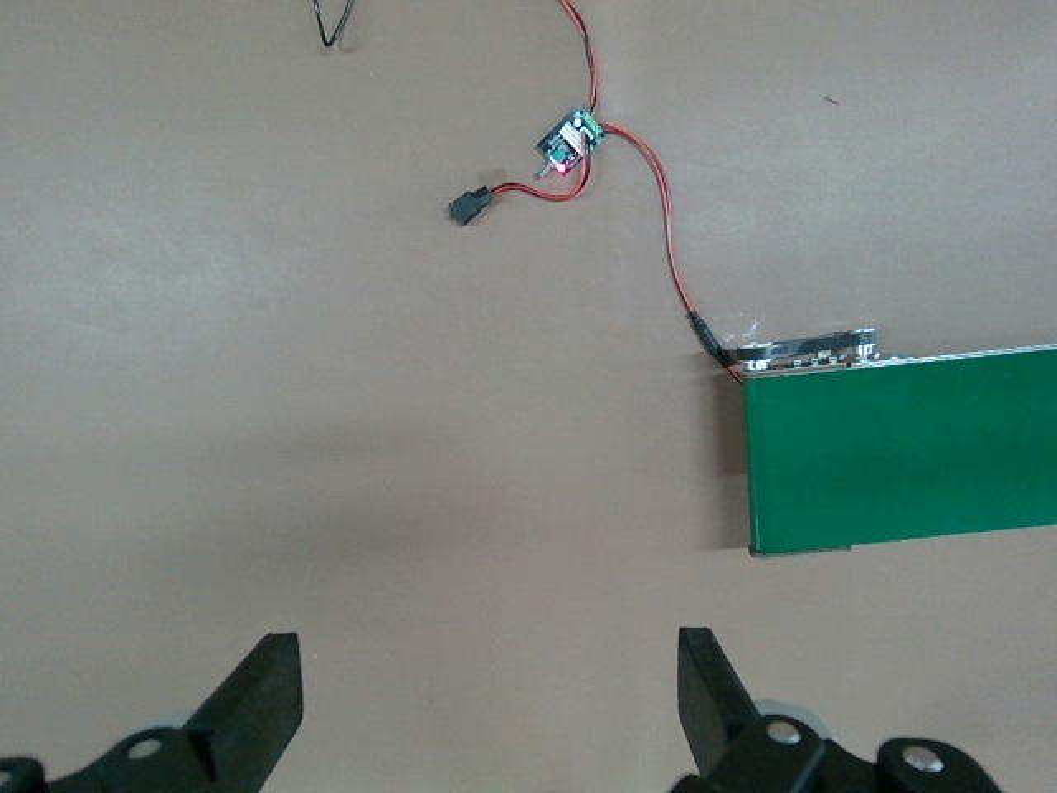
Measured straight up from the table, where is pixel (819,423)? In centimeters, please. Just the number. 6.9
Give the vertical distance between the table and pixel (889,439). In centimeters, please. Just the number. 7.2
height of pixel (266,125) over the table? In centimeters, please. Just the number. 0.0
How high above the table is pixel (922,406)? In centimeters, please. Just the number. 7.2
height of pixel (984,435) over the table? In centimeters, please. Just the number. 7.3
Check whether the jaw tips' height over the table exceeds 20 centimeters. yes
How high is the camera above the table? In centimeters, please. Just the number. 58.0
